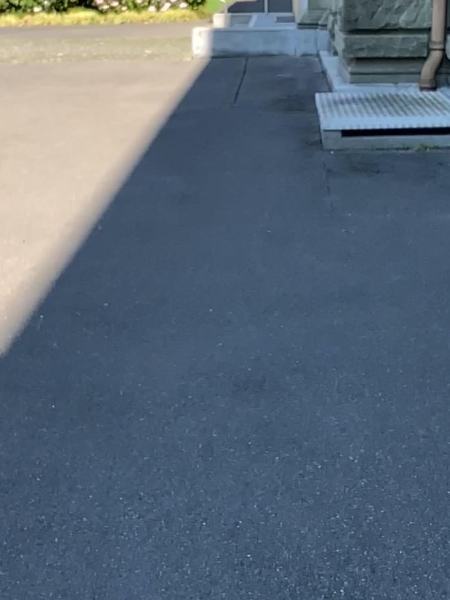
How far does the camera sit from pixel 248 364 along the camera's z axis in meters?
3.89

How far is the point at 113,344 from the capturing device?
411 centimetres

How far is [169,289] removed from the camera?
15.3 ft

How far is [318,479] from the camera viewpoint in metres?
3.09

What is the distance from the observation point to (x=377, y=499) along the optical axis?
298cm

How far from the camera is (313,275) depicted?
4.76m

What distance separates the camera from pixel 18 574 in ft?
8.87

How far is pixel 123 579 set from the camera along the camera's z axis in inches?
105

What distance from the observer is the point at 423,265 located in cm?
481
